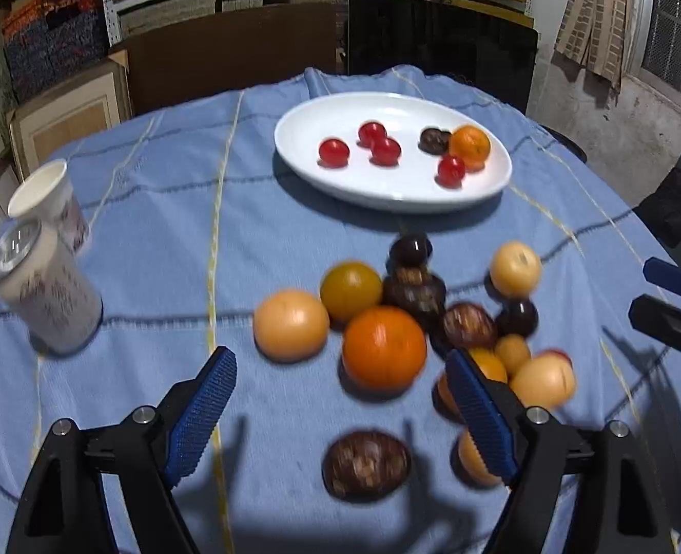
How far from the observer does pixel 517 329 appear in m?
0.176

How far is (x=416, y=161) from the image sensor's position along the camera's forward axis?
32.5 cm

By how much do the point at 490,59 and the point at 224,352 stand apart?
5.245 feet

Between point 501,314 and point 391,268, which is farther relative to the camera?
point 391,268

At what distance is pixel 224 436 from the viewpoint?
0.153m

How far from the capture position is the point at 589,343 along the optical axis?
18.4 cm

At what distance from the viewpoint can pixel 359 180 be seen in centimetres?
29.5

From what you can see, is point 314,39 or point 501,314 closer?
point 501,314

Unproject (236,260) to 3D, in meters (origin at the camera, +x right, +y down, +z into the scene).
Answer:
(-0.080, -0.013, 0.233)

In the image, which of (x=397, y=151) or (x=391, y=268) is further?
(x=397, y=151)

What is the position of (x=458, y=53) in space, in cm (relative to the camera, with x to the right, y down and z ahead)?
(51.4, -96.3, 104.3)

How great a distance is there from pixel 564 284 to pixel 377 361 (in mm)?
188

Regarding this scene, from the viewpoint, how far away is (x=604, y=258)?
24.9cm

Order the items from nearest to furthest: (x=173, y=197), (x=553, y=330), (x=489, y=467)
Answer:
(x=489, y=467) < (x=553, y=330) < (x=173, y=197)

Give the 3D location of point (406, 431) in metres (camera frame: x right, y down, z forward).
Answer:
(0.037, 0.087, 0.159)

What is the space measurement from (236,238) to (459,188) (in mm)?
218

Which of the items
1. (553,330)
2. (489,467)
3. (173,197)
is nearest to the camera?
(489,467)

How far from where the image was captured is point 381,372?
0.497ft

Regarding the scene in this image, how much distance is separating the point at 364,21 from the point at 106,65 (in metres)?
0.997

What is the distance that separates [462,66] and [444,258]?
1.327m

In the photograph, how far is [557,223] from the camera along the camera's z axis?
25.2 cm

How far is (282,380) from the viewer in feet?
0.581

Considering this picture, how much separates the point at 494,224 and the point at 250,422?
0.262m
